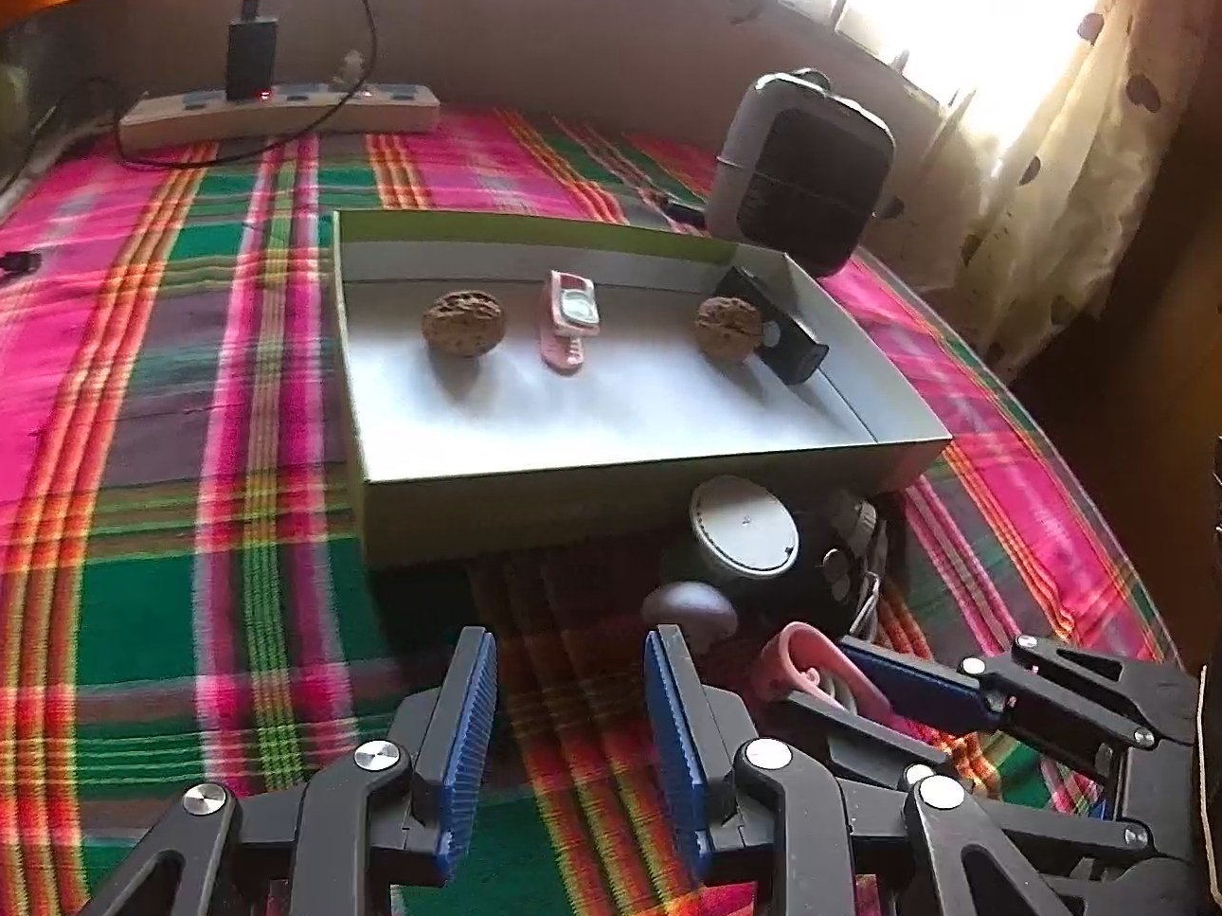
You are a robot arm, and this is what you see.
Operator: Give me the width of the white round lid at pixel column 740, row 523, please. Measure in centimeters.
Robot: 3.4 cm
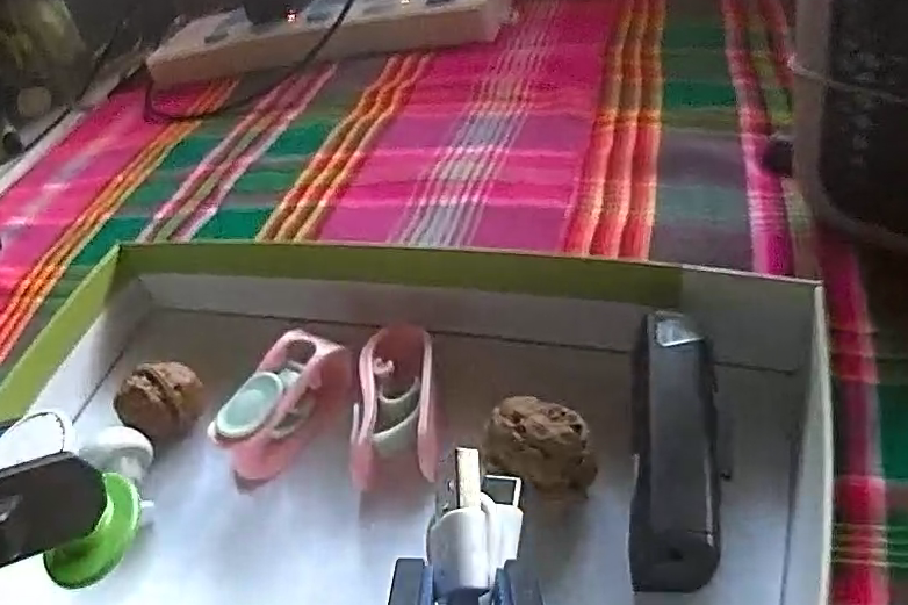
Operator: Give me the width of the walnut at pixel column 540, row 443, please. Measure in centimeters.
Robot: 2.0 cm
